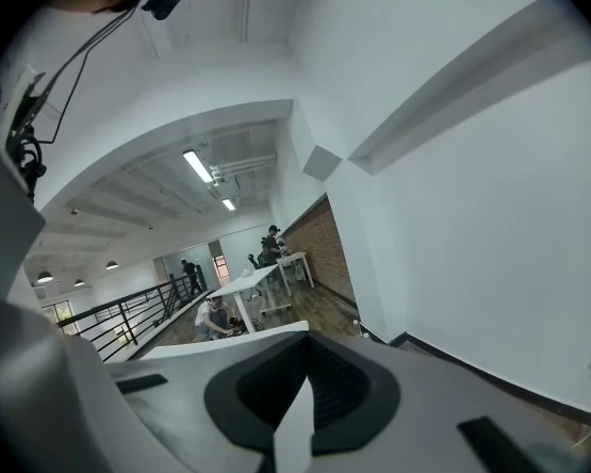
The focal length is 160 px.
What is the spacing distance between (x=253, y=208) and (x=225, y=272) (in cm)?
189.8

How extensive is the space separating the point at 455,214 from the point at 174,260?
5.383 m

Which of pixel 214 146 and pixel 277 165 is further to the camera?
pixel 277 165

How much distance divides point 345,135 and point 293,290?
2753 millimetres

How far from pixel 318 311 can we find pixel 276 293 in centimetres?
145.2

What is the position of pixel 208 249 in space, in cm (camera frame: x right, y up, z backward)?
(-237.0, -33.5, -411.9)

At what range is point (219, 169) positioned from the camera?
2.689m

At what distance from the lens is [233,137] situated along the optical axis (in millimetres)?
2474

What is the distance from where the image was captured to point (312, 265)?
296.3 centimetres

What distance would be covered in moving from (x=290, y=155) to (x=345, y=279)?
1.862 metres

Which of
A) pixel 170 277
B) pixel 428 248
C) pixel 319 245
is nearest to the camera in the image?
pixel 428 248

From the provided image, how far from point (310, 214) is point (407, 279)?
1.698m

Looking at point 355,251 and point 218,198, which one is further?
point 218,198

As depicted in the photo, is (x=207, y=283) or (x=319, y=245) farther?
(x=207, y=283)

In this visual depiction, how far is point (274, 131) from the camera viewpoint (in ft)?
8.483

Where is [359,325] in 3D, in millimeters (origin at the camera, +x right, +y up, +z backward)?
(583, -825, -1286)

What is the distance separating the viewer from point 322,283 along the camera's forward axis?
2.684 m

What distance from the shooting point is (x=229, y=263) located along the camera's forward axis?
4.161 m

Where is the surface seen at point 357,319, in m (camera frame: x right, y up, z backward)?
(0.620, -0.841, -1.435)

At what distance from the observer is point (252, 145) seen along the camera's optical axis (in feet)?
9.215

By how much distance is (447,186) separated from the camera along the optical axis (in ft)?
1.774

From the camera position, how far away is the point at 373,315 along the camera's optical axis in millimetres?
1045

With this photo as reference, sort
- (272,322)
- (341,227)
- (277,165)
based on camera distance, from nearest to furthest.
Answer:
(341,227)
(272,322)
(277,165)
